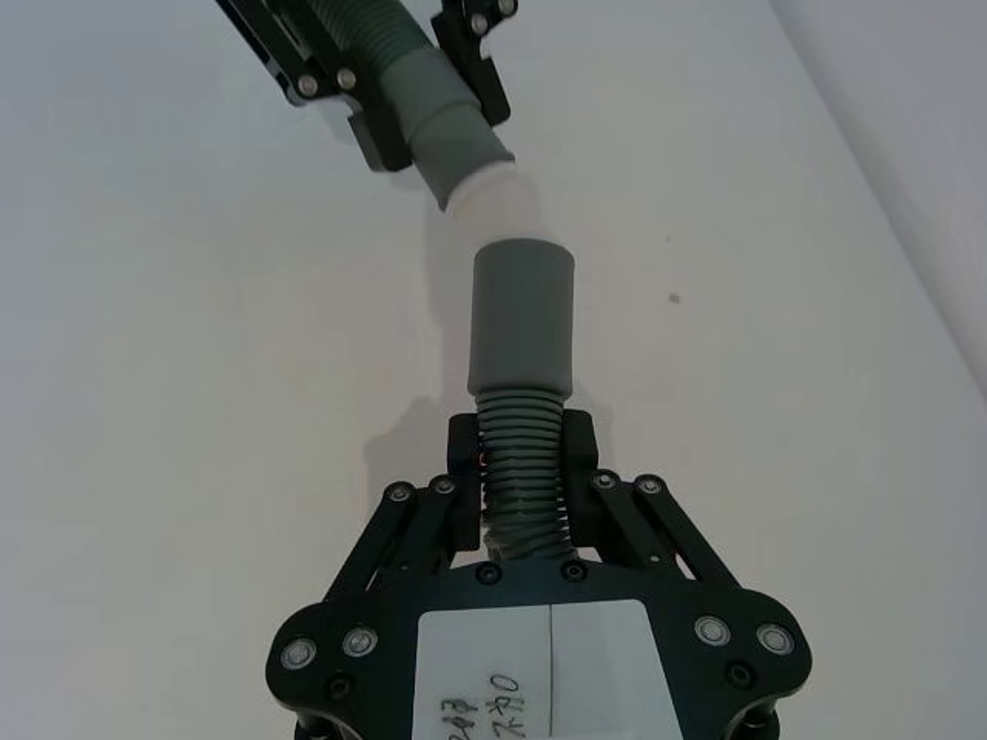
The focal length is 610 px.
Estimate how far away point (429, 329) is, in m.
0.25
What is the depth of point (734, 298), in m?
0.29
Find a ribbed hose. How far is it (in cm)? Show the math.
Position in the image: (518, 420)
Edge pixels: (485, 477), (559, 472)
Apparent size = √((559 − 485)² + (477 − 472)²) = 74 px
True size ≈ 1.9 cm
Depth = focal length × true size ÷ apparent size = 610 × 1.9 ÷ 74 = 15.7 cm
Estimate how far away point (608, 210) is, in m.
0.29
